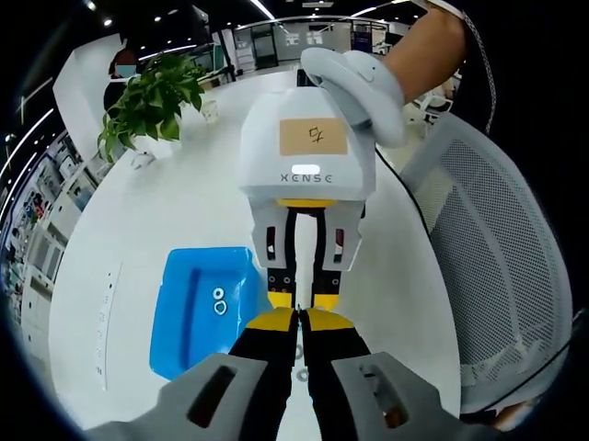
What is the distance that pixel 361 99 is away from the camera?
6.5cm

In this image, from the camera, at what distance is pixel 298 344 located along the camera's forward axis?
0.610 feet

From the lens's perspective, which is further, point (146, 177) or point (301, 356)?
point (146, 177)

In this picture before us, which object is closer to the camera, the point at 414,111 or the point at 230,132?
the point at 230,132

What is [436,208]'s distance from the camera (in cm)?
27.9

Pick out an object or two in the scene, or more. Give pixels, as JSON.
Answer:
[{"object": "grey mesh chair", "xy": [498, 258]}]

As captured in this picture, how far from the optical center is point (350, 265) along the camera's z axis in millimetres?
147

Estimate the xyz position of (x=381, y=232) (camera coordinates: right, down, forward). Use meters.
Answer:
(0.120, 0.016, 0.263)

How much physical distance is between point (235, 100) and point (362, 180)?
0.979m

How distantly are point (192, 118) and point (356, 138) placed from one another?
0.969 m

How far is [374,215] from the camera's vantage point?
0.283 m

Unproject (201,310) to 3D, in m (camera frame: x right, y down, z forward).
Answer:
(-0.129, 0.118, 0.216)

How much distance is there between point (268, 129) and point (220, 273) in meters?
0.227

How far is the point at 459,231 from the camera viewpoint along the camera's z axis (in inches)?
8.90

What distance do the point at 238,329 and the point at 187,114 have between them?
1089 mm

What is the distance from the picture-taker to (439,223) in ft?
0.894

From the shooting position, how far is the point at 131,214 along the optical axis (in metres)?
0.363

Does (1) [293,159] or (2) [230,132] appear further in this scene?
(2) [230,132]
